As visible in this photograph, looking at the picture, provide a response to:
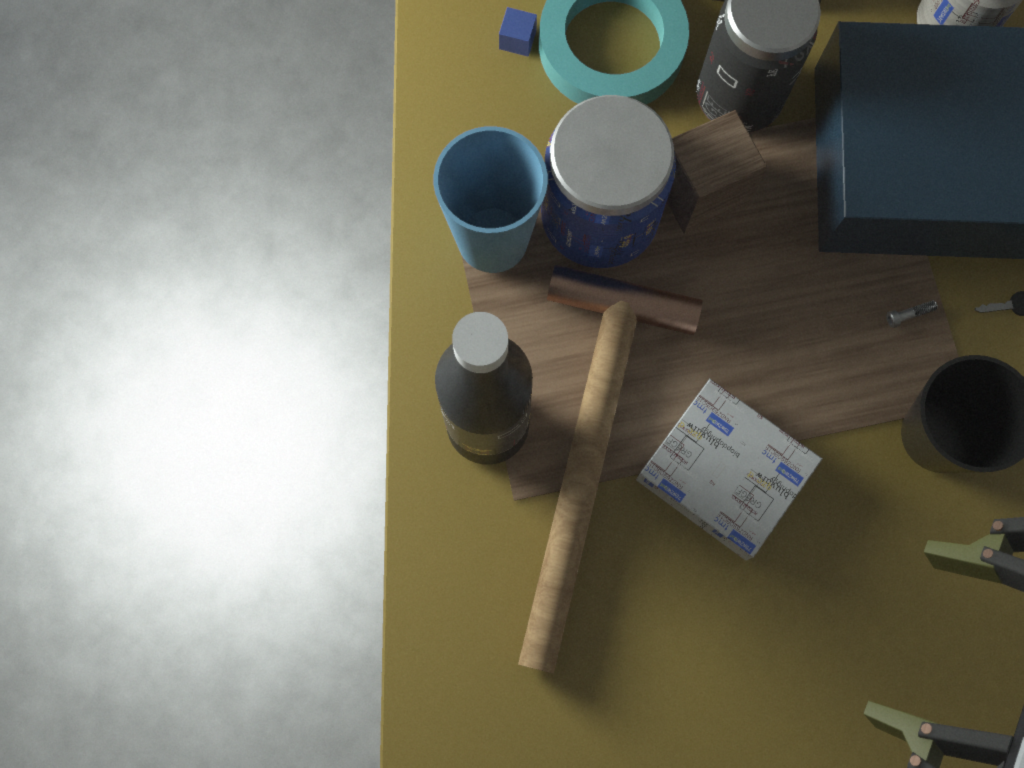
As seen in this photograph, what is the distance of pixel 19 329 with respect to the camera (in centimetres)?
179.6

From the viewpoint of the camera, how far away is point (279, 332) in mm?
1796

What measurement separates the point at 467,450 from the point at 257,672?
3.239ft

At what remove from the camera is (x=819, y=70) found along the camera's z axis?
916mm

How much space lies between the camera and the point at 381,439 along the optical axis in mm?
1759

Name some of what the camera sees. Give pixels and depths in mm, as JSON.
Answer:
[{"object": "box", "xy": [729, 470], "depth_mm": 832}, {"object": "block", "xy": [714, 171], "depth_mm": 836}]

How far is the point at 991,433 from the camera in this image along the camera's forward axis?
842 millimetres

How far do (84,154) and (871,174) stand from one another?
1.390m

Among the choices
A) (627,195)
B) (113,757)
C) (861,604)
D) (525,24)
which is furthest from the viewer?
(113,757)

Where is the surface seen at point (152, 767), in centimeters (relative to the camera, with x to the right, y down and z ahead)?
(-49.5, 52.8, 165.2)

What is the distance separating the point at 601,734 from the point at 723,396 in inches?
9.77

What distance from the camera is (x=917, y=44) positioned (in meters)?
0.860

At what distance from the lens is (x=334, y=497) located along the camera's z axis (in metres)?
1.739

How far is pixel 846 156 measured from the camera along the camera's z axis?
84.0 cm

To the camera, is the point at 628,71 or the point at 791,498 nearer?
the point at 791,498

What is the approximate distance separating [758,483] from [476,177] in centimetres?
29.2

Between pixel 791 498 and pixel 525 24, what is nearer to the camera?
pixel 791 498

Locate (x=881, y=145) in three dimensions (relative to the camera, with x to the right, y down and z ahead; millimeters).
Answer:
(259, -167, 841)
